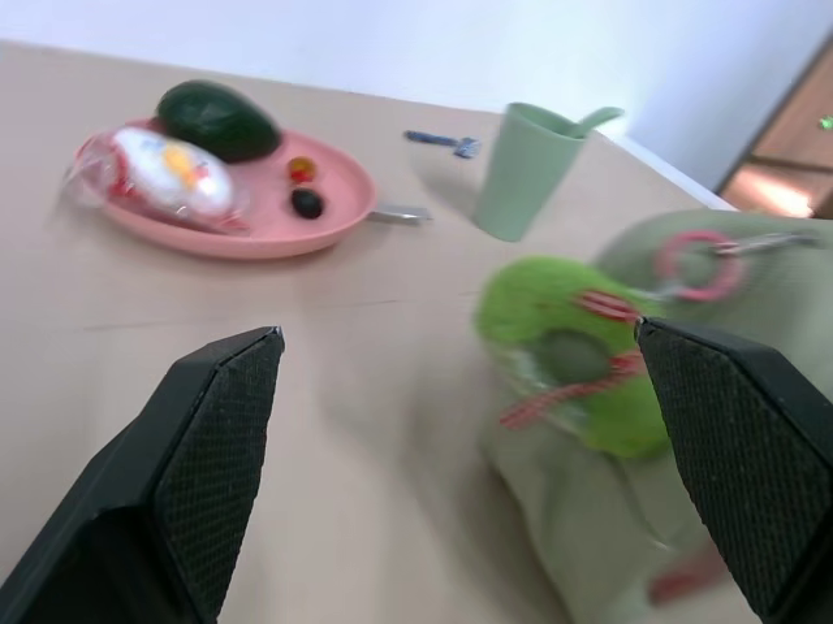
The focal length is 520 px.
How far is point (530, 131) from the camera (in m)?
0.397
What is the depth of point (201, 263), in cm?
32.3
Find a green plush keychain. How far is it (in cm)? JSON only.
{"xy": [553, 321], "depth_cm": 17.7}
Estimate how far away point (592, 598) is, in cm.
18.6
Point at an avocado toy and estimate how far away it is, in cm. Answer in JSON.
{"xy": [203, 113], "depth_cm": 34.8}
